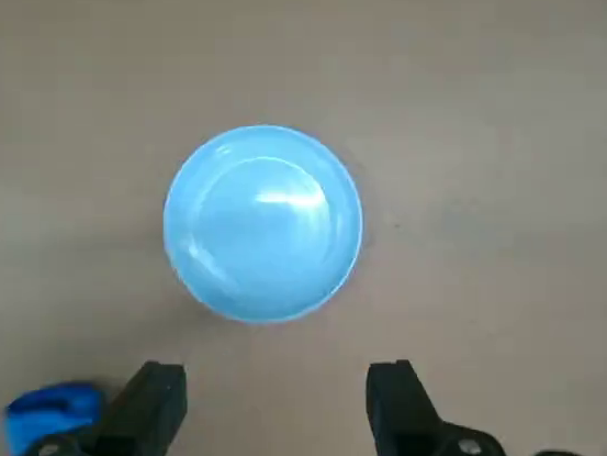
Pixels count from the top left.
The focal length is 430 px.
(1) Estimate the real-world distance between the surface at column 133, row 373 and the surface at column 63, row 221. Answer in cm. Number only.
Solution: 17.2
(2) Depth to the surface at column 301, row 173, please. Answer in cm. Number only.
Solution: 43.4
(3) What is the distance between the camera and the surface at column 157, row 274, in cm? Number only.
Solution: 43.8
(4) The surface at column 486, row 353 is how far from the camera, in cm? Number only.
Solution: 46.5
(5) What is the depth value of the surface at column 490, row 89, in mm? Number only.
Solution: 446
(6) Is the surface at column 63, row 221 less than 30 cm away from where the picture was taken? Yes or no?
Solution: No
